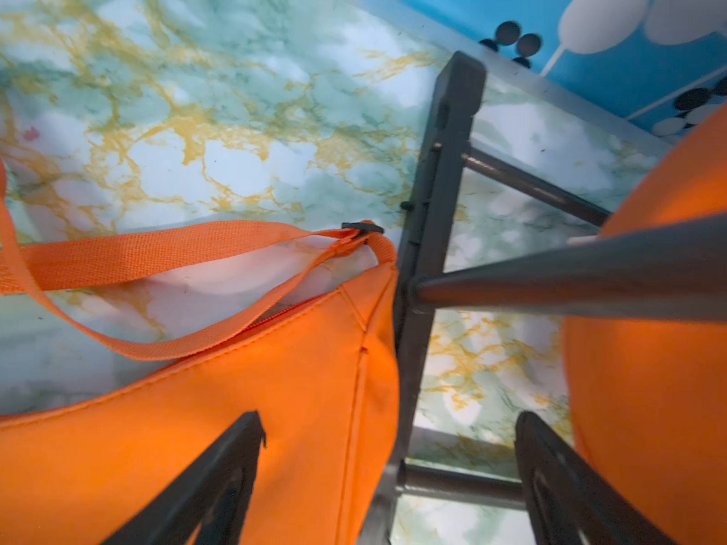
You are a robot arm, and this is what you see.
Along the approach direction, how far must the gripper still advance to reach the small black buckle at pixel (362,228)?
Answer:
103mm
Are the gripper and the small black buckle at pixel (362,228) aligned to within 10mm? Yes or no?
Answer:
no
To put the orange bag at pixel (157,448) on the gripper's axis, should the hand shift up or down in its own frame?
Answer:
down
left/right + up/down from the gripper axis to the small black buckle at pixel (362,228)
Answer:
12mm to the left, then 22mm up
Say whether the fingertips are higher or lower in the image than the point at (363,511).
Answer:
higher
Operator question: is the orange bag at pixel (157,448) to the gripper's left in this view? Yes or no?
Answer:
yes
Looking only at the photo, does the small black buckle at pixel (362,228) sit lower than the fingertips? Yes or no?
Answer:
no
